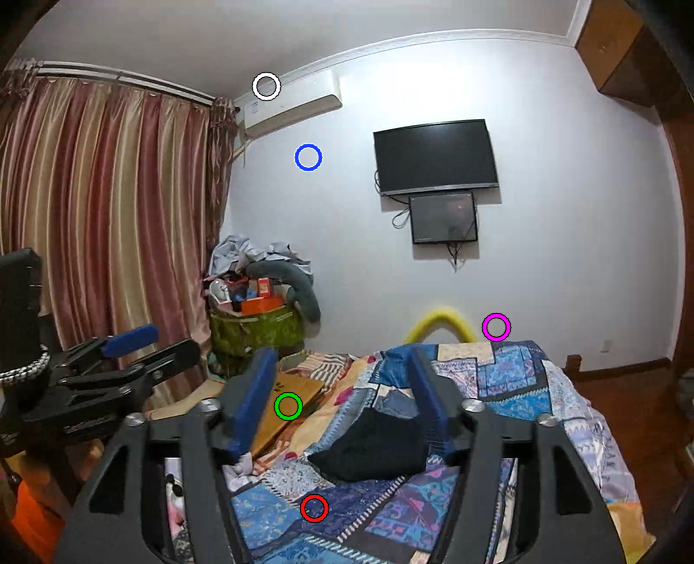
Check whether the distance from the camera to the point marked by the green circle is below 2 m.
yes

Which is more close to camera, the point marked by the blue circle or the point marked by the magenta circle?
point marked by the magenta circle

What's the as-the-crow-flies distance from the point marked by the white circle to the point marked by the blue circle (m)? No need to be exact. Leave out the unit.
0.9

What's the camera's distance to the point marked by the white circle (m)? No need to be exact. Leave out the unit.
1.8

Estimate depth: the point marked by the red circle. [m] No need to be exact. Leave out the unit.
0.4

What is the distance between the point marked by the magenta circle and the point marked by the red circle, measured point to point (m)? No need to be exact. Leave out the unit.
1.5

